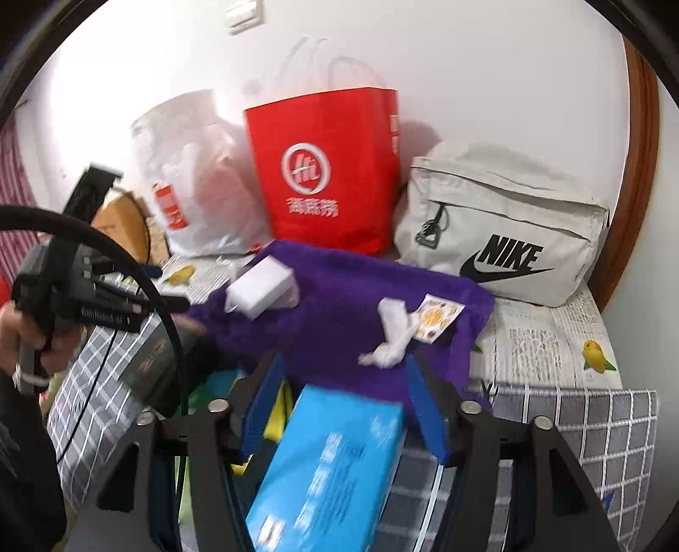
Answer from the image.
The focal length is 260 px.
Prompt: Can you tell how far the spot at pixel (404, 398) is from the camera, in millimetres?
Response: 245 mm

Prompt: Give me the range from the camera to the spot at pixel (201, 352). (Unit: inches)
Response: 10.5 in

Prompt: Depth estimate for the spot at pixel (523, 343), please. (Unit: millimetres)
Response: 279 mm

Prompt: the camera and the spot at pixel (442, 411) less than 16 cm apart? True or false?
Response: True

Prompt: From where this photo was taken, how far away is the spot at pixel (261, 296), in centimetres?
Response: 32.7 cm

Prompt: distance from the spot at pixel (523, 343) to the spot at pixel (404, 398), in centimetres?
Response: 18.1 cm

